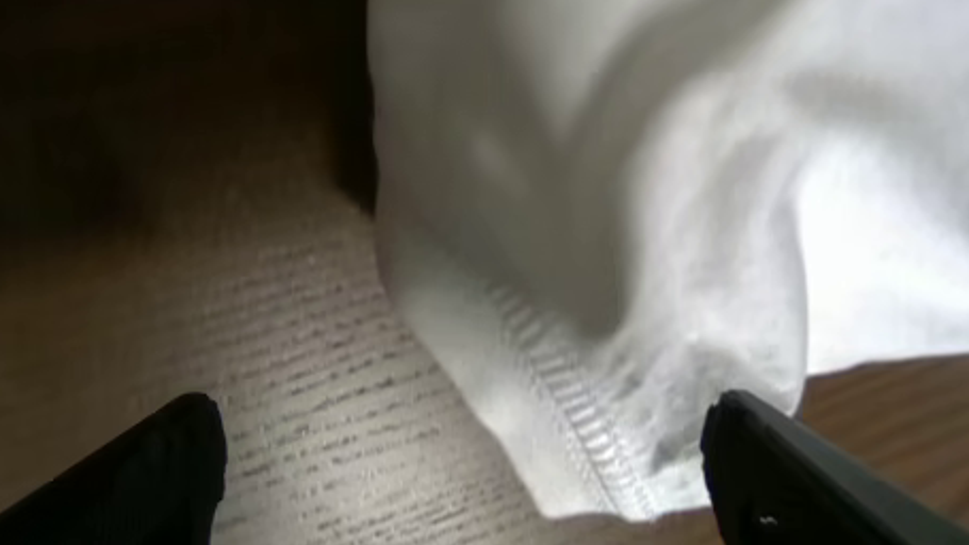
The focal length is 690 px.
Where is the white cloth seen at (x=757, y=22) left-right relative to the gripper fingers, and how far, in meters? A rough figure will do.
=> Right by 0.05 meters
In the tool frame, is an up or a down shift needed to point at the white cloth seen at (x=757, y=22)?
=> Up
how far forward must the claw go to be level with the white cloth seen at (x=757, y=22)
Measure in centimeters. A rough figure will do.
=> 5 centimeters
